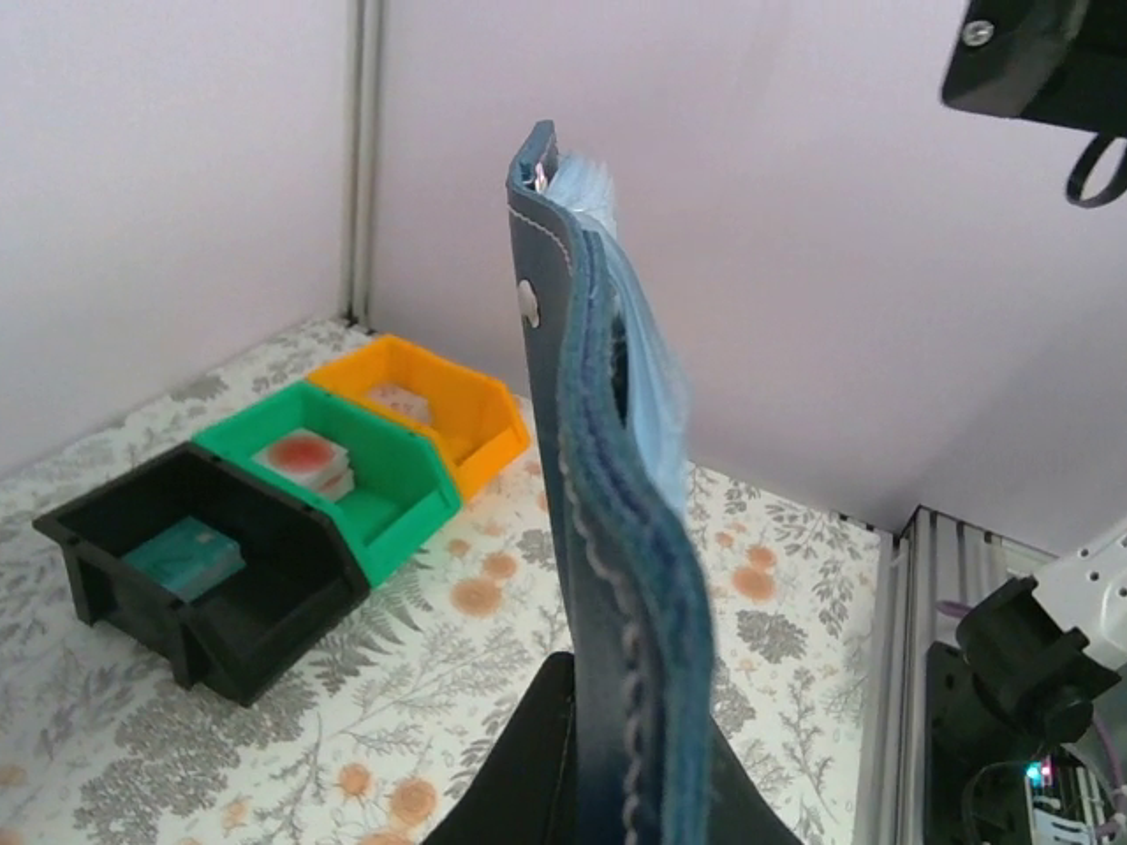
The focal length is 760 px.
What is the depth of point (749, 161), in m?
0.738
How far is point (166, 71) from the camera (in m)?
0.619
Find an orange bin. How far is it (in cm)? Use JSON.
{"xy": [479, 435], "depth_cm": 76.2}
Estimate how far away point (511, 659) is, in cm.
57.1
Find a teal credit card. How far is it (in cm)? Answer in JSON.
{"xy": [189, 555], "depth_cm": 56.5}
